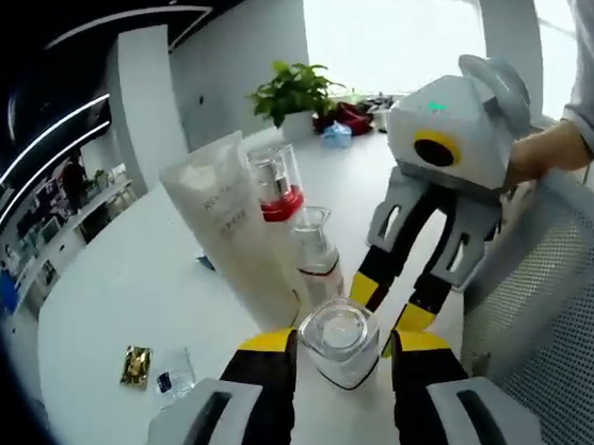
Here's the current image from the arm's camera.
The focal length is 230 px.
<question>The spot at pixel (x=290, y=268) or the spot at pixel (x=502, y=89), which one's closer?</question>
<answer>It looks like the spot at pixel (x=502, y=89) is nearer.</answer>
<question>The spot at pixel (x=254, y=253) or the spot at pixel (x=344, y=274), which one's closer?</question>
<answer>It looks like the spot at pixel (x=254, y=253) is nearer.</answer>
<question>The spot at pixel (x=171, y=278) or the spot at pixel (x=500, y=268), which one's closer?</question>
<answer>It looks like the spot at pixel (x=500, y=268) is nearer.</answer>
<question>How far away from the viewer does the spot at pixel (x=177, y=184) sit? No need to be exact.</question>
<answer>Around 0.10 m.</answer>
